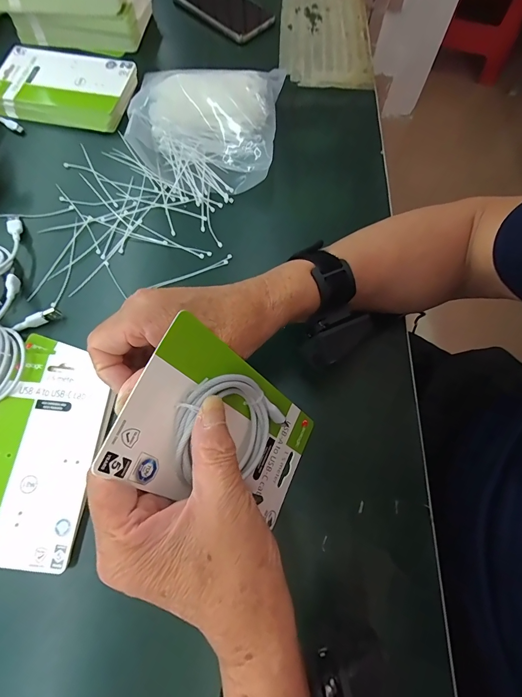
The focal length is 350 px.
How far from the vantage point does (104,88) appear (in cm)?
43.7

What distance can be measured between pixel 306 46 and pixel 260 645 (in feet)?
2.156

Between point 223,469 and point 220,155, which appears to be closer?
point 223,469

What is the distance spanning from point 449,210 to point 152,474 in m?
0.330

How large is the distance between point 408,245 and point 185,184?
0.265m

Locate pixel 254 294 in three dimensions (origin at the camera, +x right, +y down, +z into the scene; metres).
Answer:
(-0.004, -0.039, 0.250)

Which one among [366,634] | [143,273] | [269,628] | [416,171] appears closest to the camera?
[269,628]

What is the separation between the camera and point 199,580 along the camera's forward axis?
0.170m

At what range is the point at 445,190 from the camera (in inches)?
64.55

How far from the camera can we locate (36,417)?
1.047 feet

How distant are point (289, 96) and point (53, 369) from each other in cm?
43.8

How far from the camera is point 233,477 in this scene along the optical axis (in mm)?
189

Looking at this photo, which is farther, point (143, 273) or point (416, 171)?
point (416, 171)

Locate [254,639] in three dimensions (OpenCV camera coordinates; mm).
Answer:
(-3, 144, 172)

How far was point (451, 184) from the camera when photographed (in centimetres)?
160.9

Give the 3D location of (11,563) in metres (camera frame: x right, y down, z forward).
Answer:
(-0.201, 0.173, 0.280)

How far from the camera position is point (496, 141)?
136.2cm

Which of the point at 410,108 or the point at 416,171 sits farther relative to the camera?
the point at 416,171

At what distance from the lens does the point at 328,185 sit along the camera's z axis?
444 mm

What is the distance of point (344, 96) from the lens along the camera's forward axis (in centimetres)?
44.7

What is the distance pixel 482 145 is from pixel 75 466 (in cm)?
176.6

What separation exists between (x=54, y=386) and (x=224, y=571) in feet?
0.813

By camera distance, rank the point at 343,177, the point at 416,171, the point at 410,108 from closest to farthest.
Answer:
the point at 343,177, the point at 410,108, the point at 416,171
